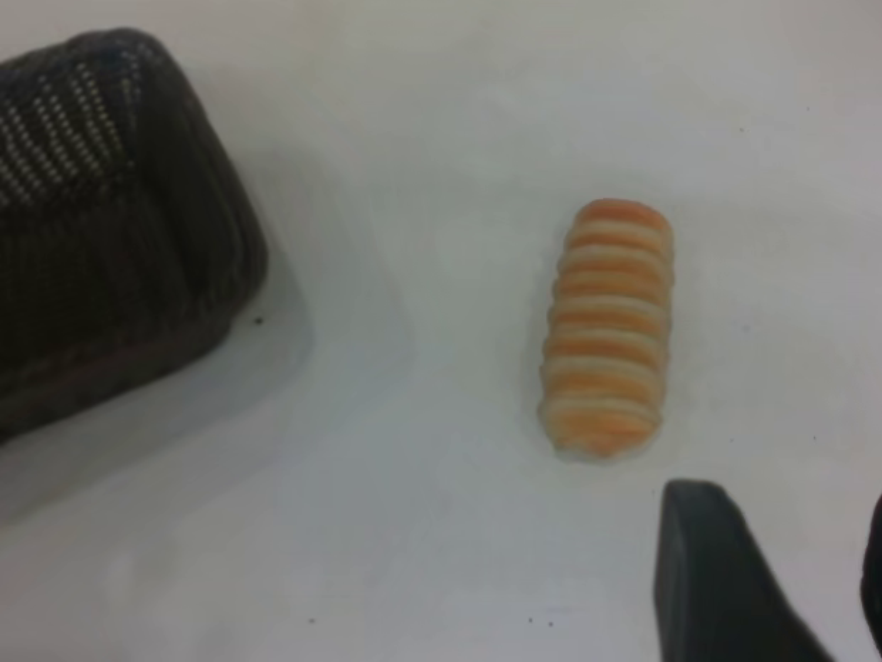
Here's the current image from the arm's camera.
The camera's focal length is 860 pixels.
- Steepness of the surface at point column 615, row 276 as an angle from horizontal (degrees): 1 degree
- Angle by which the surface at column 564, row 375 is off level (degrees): 29 degrees
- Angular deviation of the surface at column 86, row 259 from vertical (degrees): 60 degrees
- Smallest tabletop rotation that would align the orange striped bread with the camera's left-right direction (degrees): 79 degrees
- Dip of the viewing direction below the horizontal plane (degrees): 62 degrees
